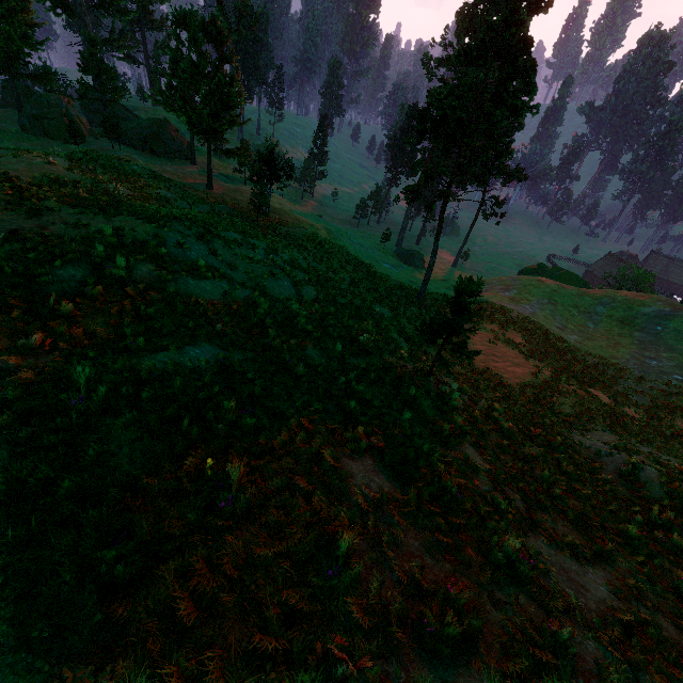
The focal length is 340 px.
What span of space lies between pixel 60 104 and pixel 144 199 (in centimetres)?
3576

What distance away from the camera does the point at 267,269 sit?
15953mm

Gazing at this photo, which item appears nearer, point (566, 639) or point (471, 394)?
point (566, 639)

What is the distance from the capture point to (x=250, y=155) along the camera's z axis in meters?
50.3

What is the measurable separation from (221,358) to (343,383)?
2.89 m

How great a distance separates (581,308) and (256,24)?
2263 inches

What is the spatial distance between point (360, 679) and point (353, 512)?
1642 mm

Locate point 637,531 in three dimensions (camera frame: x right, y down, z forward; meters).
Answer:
(6.62, 4.26, 7.63)

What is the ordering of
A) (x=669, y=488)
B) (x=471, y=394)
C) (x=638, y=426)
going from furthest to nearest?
(x=638, y=426), (x=471, y=394), (x=669, y=488)

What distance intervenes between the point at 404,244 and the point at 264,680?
74489 millimetres

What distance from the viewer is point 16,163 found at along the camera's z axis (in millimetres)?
16969

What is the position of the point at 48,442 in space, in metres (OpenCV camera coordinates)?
(-3.34, 1.15, 3.89)

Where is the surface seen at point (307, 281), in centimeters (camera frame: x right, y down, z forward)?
(-197, -353, 1998)

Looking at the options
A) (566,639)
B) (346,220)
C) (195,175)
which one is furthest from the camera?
(346,220)

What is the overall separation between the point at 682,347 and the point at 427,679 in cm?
4449

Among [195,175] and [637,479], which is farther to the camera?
[195,175]

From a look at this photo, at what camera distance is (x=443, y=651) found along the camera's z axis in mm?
3355

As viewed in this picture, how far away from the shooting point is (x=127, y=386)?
497cm

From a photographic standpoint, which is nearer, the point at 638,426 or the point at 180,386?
the point at 180,386

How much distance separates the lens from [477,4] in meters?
49.2

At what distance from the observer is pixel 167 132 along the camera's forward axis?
46.8 meters

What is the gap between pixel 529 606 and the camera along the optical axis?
4434 millimetres

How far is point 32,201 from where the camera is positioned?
11.7m
